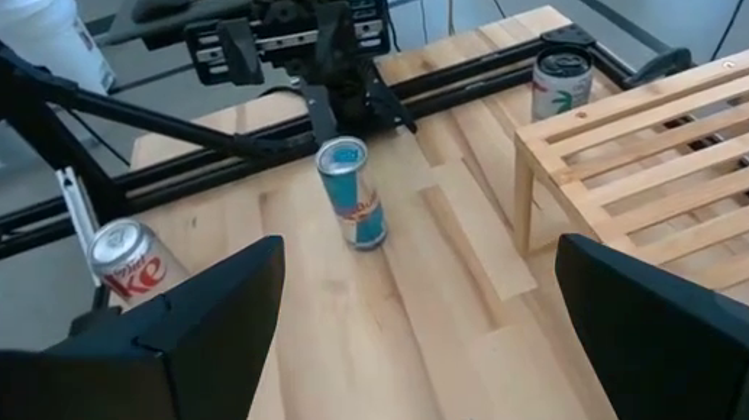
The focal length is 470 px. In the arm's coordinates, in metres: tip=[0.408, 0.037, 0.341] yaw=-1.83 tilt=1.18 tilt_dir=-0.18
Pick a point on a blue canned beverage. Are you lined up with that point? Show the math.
Blue canned beverage: pixel (342, 155)
Spot straight below the gripper: below the image
Gap right in the image ≈ -0.094 m
Gap up in the image ≈ 0.282 m
Image right, in the arm's axes = (cos(yaw), sin(yaw)) = (cos(-1.83), sin(-1.83)) = (-0.256, -0.967)
Image up, in the arm's axes = (-sin(yaw), cos(yaw)) = (0.967, -0.256)
Move = gap right × image right + gap up × image up = -0.094 × (-0.256, -0.967) + 0.282 × (0.967, -0.256) = (0.297, 0.019) m
New position = tip + move = (0.408, 0.037) + (0.297, 0.019) = (0.705, 0.056) m
Length of the move = √(0.297² + 0.019²) = 0.298 m
Lined up (within 0.02 m)? 0.298 ≥ 0.02, so no
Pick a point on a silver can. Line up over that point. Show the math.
Silver can: pixel (135, 264)
Spot straight below the gripper: below the image
Gap right in the image ≈ -0.304 m
Gap up in the image ≈ 0.201 m
Image right, in the arm's axes = (cos(yaw), sin(yaw)) = (cos(-1.83), sin(-1.83)) = (-0.256, -0.967)
Image up, in the arm's axes = (-sin(yaw), cos(yaw)) = (0.967, -0.256)
Move = gap right × image right + gap up × image up = -0.304 × (-0.256, -0.967) + 0.201 × (0.967, -0.256) = (0.272, 0.243) m
New position = tip + move = (0.408, 0.037) + (0.272, 0.243) = (0.680, 0.280) m
Length of the move = √(0.272² + 0.243²) = 0.365 m
Lined up already (within 0.02 m)? 0.365 ≥ 0.02, so no
